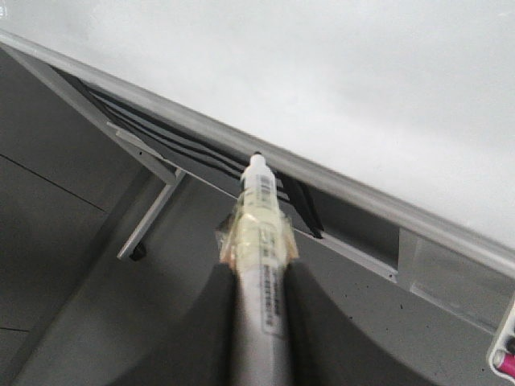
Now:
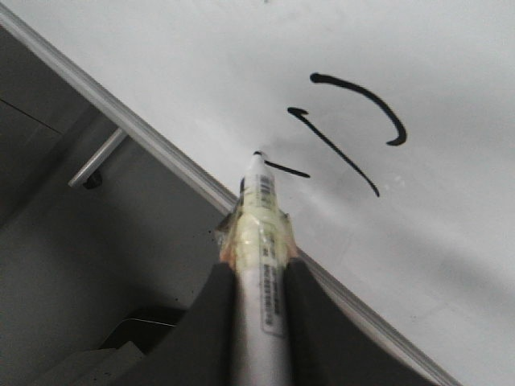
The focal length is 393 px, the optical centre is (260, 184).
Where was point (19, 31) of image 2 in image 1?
[91, 75]
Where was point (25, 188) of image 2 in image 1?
[80, 267]
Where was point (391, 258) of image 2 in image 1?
[350, 125]
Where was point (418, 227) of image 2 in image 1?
[356, 90]
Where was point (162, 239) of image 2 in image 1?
hidden
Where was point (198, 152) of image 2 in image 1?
[220, 111]
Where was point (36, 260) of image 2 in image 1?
[94, 335]
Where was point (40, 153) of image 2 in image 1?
[92, 231]
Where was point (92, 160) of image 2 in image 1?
[137, 231]
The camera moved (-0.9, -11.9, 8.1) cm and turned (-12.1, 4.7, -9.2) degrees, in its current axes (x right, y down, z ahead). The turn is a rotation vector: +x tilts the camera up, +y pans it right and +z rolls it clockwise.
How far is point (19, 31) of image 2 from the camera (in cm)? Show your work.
In image 1: (91, 75)
Lens distortion: small
Without the rotation = (91, 75) rotated by (12.1, -4.7, 9.2) degrees = (62, -61)
Parallax in y = -61 − 31 = -92 px
Pixels from centre = -61 − 184 = -245 px
Depth = (focal length × move down − pixels from centre × move ahead) ÷ parallax = (393 × (-11.9) − (-245) × 8.1) ÷ (-92) = (-4676.7 − (-1984.5)) ÷ (-92) = -2692.2 ÷ (-92) = 29.3 cm
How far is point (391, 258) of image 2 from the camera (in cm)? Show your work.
In image 1: (350, 125)
Lens distortion: small
Without the rotation = (350, 125) rotated by (12.1, -4.7, 9.2) degrees = (336, 52)
Parallax in y = 52 − 258 = -206 px
Pixels from centre = 52 − 184 = -132 px
Depth = (focal length × move down − pixels from centre × move ahead) ÷ parallax = (393 × (-11.9) − (-132) × 8.1) ÷ (-206) = (-4676.7 − (-1069.2)) ÷ (-206) = -3607.5 ÷ (-206) = 17.5 cm
